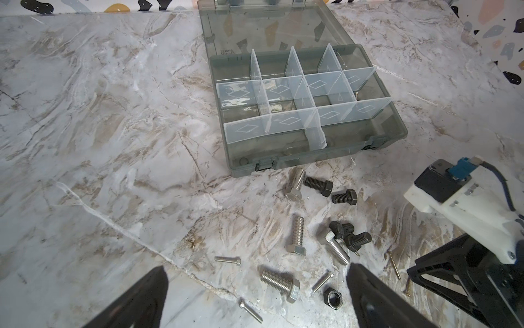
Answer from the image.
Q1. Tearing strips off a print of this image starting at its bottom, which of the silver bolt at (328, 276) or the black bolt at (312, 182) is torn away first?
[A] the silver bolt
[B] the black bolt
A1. A

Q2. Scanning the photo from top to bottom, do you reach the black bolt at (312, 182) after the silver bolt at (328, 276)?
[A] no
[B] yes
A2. A

